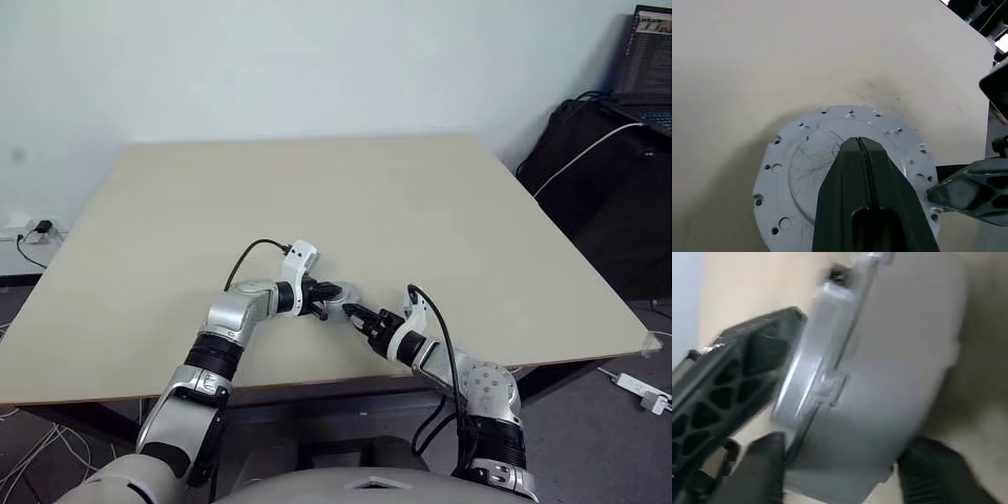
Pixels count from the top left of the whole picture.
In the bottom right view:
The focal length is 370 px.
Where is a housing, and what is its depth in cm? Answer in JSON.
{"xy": [895, 355], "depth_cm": 7.7}
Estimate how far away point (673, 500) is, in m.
0.136
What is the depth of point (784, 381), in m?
0.088
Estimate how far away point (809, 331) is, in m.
0.080
